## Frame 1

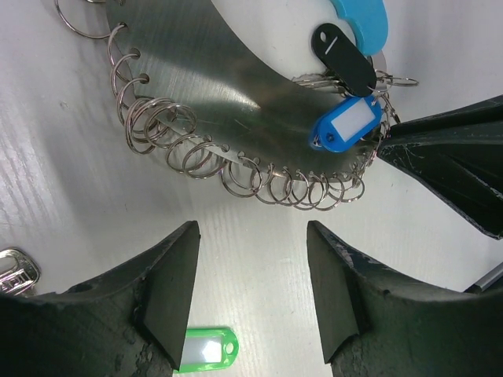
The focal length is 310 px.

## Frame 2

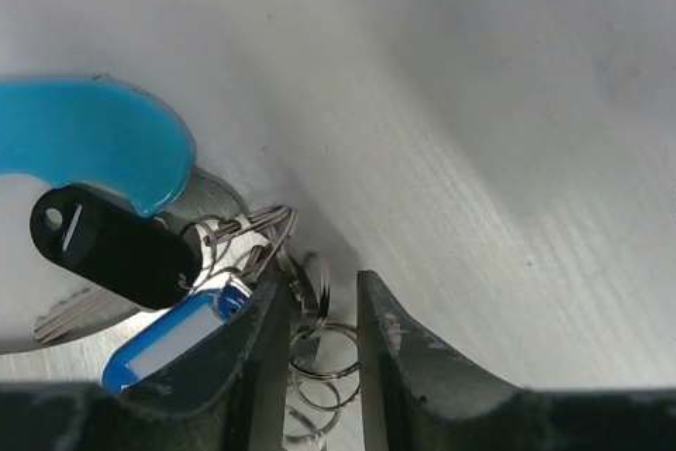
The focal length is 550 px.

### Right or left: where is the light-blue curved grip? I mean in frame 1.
right

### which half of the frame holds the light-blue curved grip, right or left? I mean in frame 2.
left

